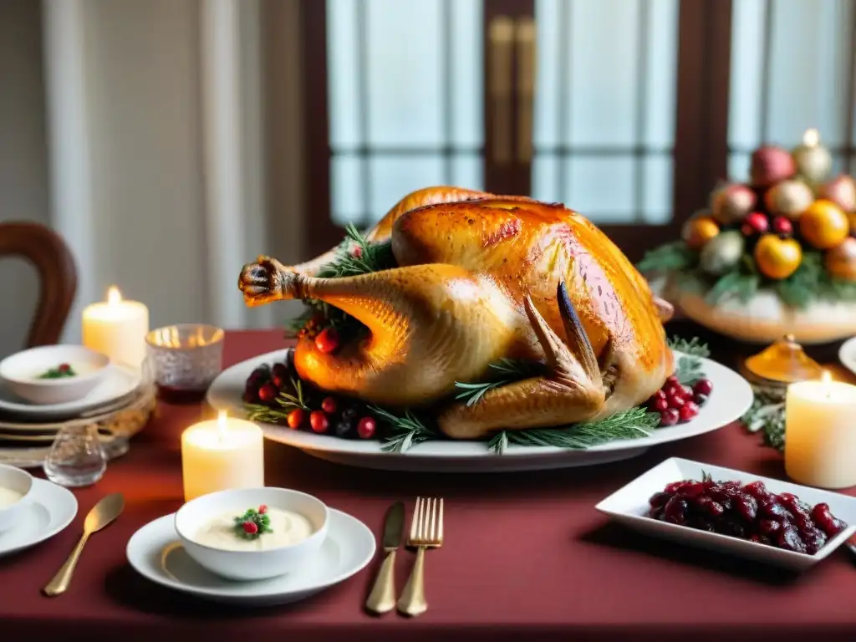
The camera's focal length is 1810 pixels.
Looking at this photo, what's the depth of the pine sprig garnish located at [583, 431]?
1.67 m
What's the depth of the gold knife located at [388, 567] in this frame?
1.46 m
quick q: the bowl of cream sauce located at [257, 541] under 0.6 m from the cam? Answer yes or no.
no
